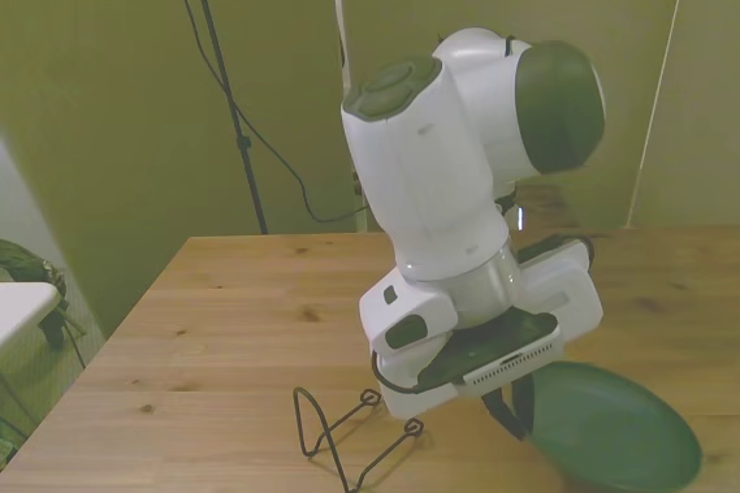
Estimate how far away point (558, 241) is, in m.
0.394
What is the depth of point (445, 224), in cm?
32.6
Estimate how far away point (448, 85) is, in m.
0.310
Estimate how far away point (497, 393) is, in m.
0.442
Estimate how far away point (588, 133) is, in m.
0.363
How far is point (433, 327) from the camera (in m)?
0.366
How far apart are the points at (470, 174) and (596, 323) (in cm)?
18.8
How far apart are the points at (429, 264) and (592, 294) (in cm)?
15.1
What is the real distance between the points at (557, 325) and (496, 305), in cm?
8.1
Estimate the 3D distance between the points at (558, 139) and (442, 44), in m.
0.291
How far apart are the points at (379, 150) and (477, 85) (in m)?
0.114
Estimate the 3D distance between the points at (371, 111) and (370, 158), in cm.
2.8
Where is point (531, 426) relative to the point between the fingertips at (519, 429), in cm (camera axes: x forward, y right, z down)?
-1.5, 0.8, -0.8
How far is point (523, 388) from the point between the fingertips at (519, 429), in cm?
6.2
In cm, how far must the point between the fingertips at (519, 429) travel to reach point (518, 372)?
8.1
